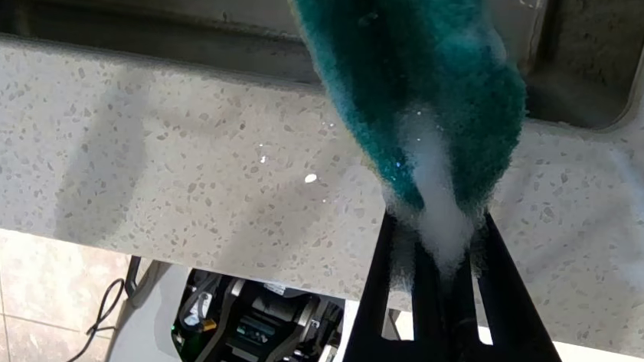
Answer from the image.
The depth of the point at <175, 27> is 18.2 inches.
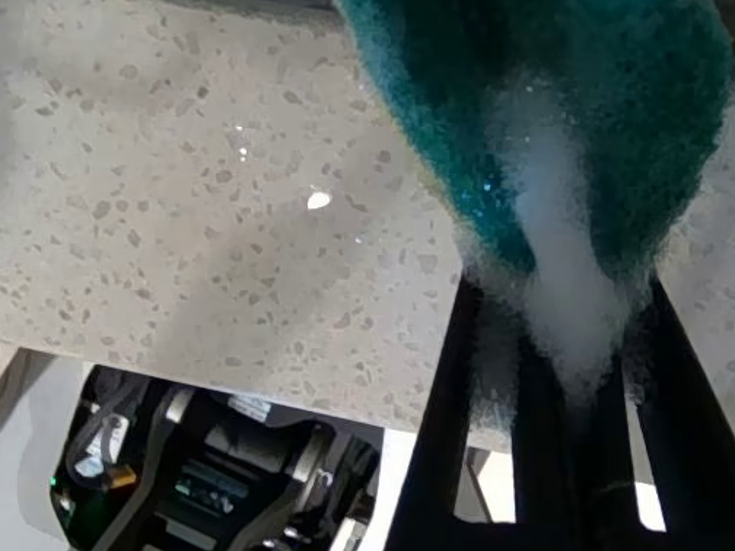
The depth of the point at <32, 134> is 9.9 inches.
